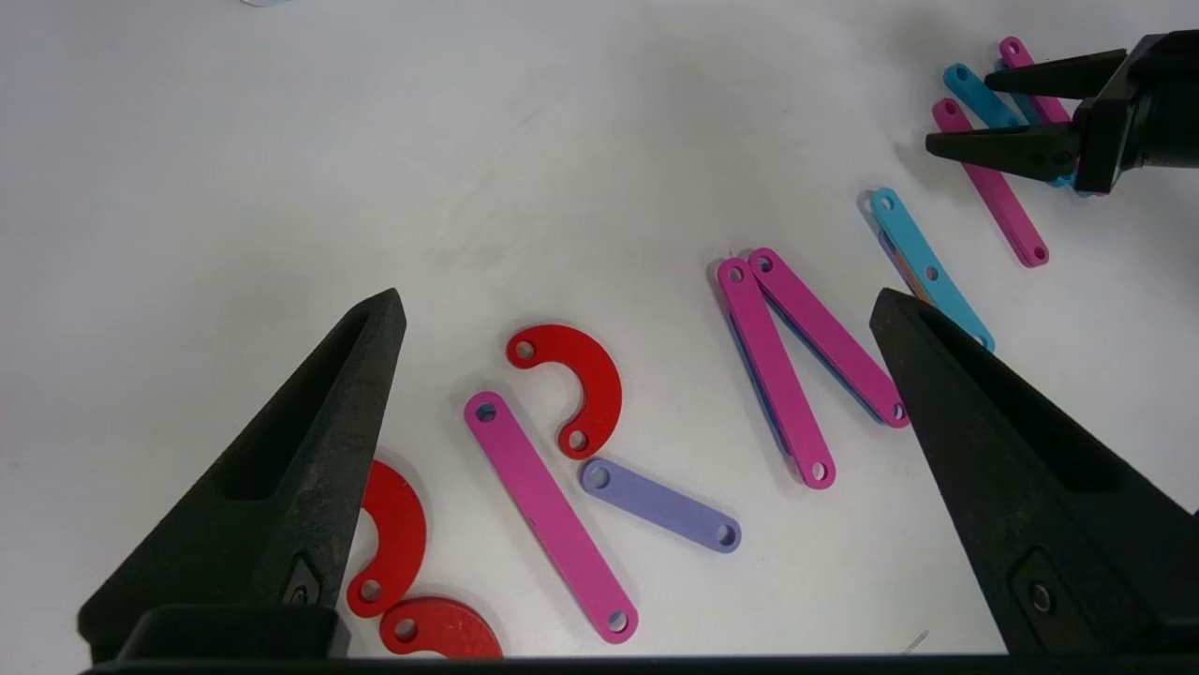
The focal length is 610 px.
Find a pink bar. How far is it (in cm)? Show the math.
Pixel: (526, 479)
Edge pixels: (474, 395), (627, 639)
Span in the image = sqrt((627 - 474)**2 + (639 - 395)**2) = 288 px
Actual span ~ 13.0 cm
Distance from the camera = focal length * actual span / span in the image = 610 * 13.0 / 288 = 27.5 cm
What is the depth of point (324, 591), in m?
0.084
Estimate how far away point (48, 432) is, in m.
0.243
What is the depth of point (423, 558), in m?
0.261
